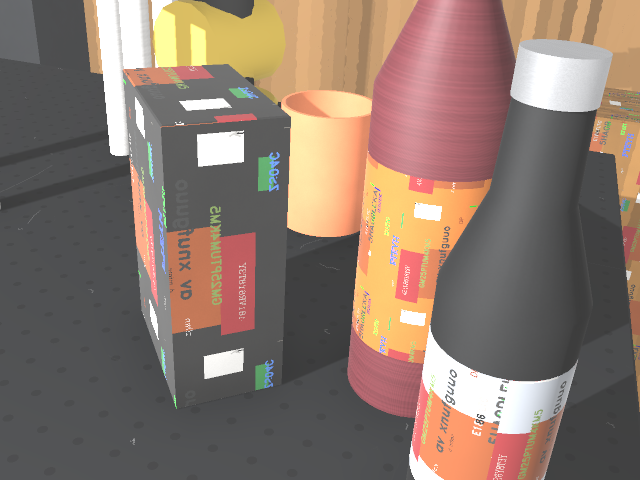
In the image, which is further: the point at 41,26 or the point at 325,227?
the point at 41,26

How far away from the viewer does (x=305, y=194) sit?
58.6 cm

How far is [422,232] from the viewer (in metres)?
0.348

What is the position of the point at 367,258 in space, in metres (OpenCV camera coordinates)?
(0.026, 0.010, 0.378)

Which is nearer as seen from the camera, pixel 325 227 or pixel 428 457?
pixel 428 457

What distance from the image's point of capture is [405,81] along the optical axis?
1.068ft

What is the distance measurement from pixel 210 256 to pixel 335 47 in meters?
2.960

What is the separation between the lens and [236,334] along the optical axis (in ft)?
1.284

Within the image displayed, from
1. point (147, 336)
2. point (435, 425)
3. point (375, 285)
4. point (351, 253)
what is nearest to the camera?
point (435, 425)

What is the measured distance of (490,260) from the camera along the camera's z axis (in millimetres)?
248

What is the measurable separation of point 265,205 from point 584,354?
0.833ft

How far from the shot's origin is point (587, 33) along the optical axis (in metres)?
3.171

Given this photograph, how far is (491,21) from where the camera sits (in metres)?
0.317

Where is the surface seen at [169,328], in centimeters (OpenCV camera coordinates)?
(-8.3, 4.9, 38.0)

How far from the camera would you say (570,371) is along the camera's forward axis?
0.265m

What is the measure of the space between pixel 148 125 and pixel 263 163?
62 millimetres

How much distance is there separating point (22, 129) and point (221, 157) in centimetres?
55.6
